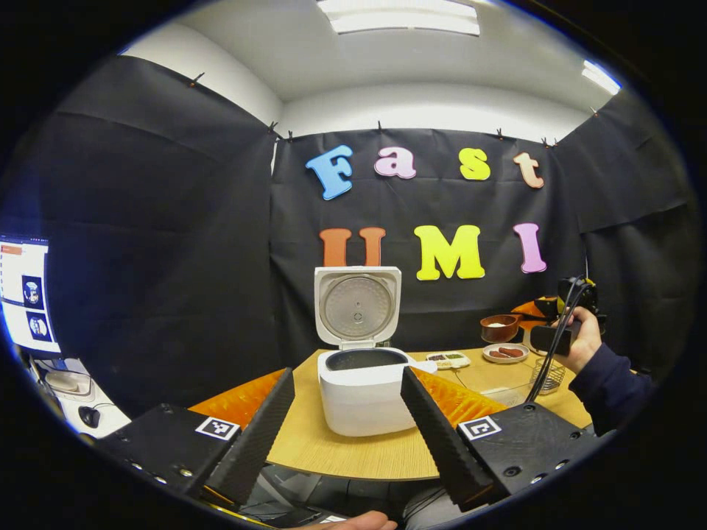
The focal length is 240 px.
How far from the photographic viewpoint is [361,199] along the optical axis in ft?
3.551

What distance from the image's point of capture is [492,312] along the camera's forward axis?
0.944 metres

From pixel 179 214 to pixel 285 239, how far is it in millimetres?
534

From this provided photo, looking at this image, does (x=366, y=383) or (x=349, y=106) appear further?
(x=349, y=106)

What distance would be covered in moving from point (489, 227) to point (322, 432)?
1121 millimetres

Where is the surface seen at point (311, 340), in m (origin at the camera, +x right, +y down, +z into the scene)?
(-0.198, 0.406, 1.051)

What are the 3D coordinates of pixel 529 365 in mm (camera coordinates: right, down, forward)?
(585, 377, 545)

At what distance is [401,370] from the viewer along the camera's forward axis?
364 millimetres

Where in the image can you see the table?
(357,453)

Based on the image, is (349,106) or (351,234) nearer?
(351,234)

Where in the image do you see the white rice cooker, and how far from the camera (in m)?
(364,394), 0.317 m

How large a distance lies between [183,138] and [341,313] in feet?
2.919

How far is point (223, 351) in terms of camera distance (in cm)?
75.9

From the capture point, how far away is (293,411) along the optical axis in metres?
0.434

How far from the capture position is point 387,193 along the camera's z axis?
3.519 ft

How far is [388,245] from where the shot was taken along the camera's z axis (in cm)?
105.2

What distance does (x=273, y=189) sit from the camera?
3.641 ft

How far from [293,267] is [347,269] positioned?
572 mm

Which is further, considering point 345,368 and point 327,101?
point 327,101
